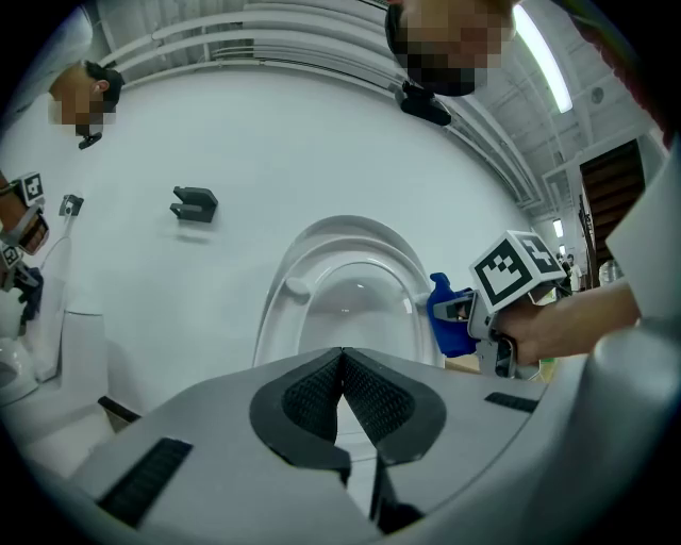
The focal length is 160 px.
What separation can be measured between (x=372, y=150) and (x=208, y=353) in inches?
54.99

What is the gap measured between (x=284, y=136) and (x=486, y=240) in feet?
5.923

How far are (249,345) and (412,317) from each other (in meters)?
0.573

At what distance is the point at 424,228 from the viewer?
91.2cm

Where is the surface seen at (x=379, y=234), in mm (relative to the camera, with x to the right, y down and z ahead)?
(104, -97, 425)

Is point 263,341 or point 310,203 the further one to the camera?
point 310,203

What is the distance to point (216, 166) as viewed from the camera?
59.4 cm

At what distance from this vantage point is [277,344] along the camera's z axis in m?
0.245

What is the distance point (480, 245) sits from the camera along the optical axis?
3.698 feet

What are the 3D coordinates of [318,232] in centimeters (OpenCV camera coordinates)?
(-5.4, -9.1, 38.2)

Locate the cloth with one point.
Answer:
[452,340]

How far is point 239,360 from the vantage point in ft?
1.676

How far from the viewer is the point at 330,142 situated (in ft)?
2.680

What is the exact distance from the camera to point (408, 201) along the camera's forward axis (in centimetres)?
91.0

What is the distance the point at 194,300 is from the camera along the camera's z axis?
49.4cm

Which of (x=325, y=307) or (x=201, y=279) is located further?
(x=201, y=279)

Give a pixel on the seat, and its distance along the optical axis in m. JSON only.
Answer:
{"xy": [343, 287], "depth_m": 0.363}

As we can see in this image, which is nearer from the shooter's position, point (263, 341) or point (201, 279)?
point (263, 341)

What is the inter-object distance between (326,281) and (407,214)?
764mm
